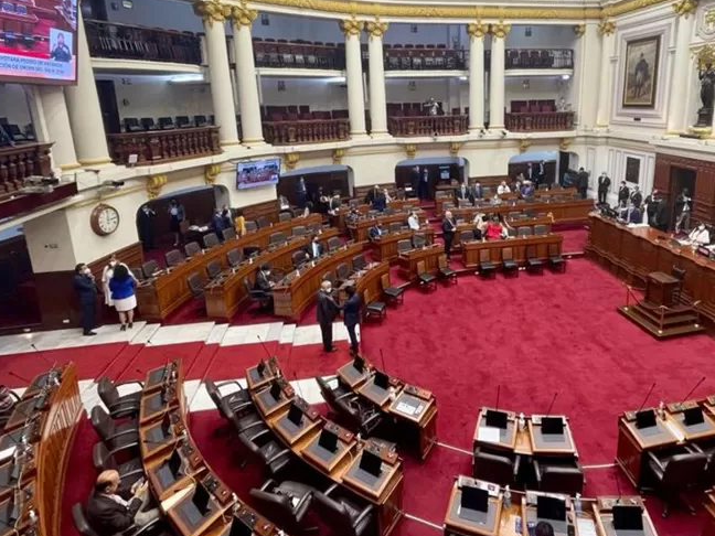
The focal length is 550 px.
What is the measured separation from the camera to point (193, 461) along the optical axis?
23.7 ft

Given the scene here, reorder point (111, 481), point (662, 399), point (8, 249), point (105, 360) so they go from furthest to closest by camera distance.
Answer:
point (8, 249) → point (105, 360) → point (662, 399) → point (111, 481)

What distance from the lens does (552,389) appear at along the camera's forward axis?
961 cm

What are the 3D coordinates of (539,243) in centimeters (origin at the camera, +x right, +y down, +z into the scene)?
(557, -76, 1625)

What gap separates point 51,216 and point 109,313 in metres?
2.50

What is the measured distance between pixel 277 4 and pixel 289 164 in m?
5.59

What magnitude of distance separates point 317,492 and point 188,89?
1870 cm

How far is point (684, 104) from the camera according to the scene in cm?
1841

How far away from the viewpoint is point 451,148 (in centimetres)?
2409

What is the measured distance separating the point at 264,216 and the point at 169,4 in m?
8.63

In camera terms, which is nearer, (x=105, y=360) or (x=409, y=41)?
(x=105, y=360)

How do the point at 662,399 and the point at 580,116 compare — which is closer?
the point at 662,399

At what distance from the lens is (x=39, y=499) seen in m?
6.53

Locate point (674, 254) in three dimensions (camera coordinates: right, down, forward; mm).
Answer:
(7816, -342, 12698)

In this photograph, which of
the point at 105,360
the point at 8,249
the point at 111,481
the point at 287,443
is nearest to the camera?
the point at 111,481

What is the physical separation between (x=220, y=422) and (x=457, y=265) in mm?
9548

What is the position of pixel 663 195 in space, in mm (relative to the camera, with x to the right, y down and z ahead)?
(11569, -2737, 19529)

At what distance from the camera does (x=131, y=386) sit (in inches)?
408

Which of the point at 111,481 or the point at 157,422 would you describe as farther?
the point at 157,422

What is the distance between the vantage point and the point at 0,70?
1005 cm

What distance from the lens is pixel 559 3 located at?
23.3 m

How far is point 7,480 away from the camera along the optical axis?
6.95 metres

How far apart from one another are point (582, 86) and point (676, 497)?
2185 centimetres
